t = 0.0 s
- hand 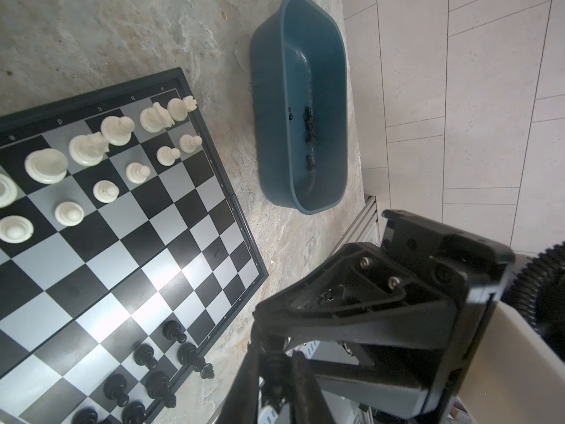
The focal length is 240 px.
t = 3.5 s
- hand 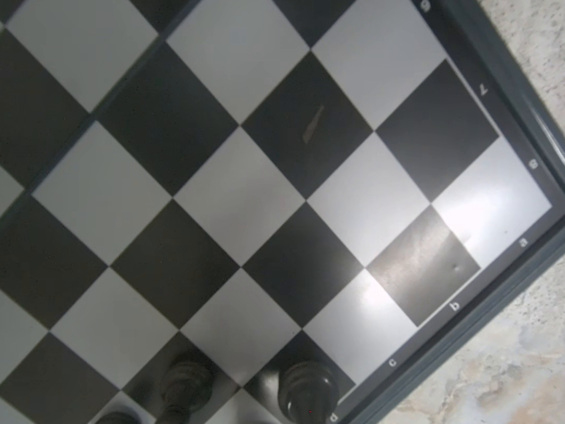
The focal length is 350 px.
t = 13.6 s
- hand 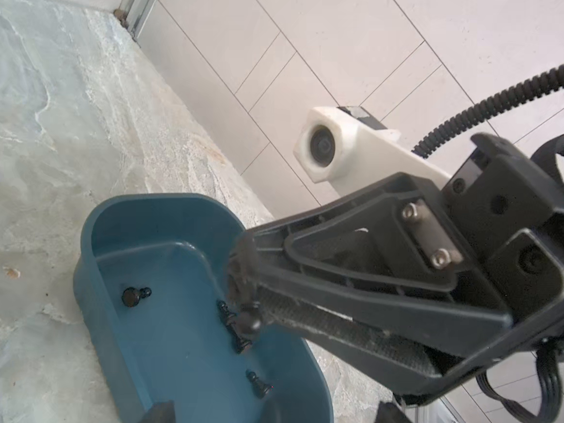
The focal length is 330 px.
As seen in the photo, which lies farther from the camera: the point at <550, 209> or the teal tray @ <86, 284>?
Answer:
The teal tray @ <86, 284>
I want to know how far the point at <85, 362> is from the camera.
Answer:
23.3 centimetres
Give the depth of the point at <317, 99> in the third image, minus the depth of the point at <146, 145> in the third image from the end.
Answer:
32.8 centimetres
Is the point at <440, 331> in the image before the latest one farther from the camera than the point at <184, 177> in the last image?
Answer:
No
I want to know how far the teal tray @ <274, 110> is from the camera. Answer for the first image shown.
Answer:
29.4 centimetres
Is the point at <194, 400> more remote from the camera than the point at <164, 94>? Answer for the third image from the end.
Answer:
Yes
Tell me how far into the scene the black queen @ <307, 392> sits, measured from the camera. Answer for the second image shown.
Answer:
10.3 centimetres
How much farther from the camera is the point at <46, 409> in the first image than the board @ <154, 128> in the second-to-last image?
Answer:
4.8 centimetres
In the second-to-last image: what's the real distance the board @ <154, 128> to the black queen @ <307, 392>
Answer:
8.5 centimetres
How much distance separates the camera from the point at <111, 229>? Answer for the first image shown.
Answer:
18.3 centimetres
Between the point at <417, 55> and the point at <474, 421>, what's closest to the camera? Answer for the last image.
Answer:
The point at <417, 55>
